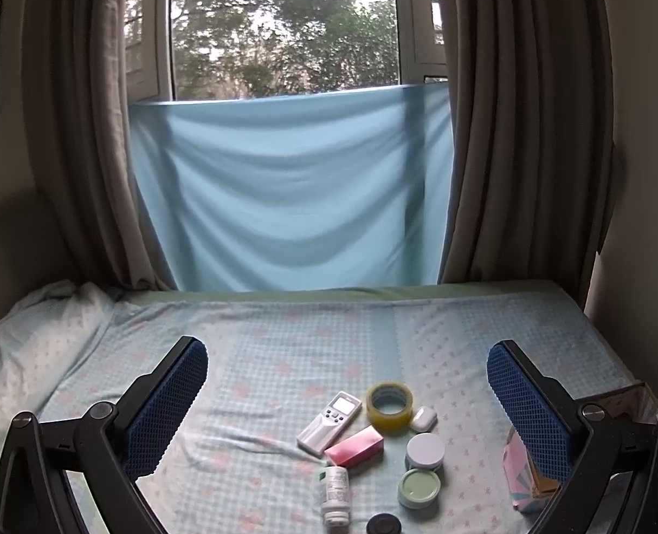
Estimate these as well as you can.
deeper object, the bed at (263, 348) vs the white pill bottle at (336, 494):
the bed
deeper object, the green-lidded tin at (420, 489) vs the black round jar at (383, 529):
the green-lidded tin
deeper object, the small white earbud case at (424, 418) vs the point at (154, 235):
the point at (154, 235)
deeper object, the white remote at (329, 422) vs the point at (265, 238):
the point at (265, 238)
